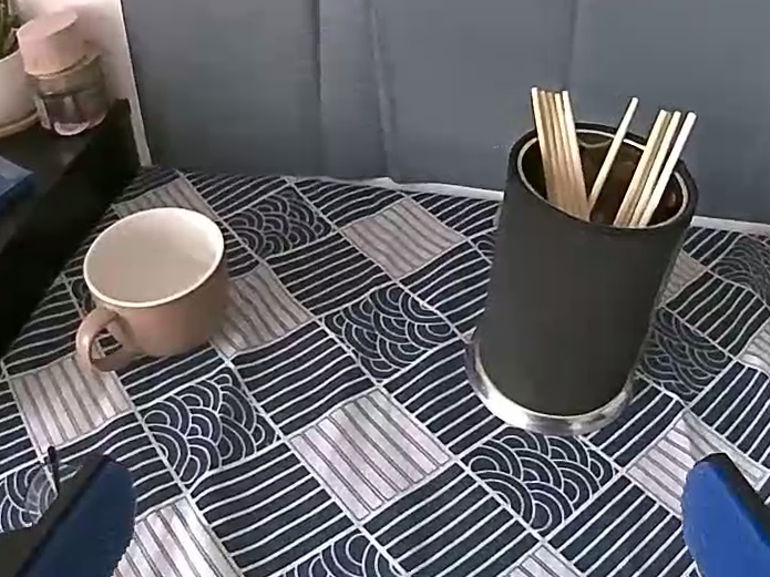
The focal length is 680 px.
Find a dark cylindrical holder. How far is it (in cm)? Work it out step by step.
Pixel: (575, 290)
Opposite edges: (492, 264), (657, 299)
Apparent size = sqrt((657 - 492)^2 + (299 - 264)^2) = 169 px
True size ≈ 9.7 cm
Depth = focal length * true size / apparent size = 680 * 9.7 / 169 = 39.0 cm
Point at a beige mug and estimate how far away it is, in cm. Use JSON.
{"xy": [157, 275], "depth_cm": 46.3}
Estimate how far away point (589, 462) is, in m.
0.41
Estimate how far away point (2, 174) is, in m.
0.49
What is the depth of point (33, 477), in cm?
37.3
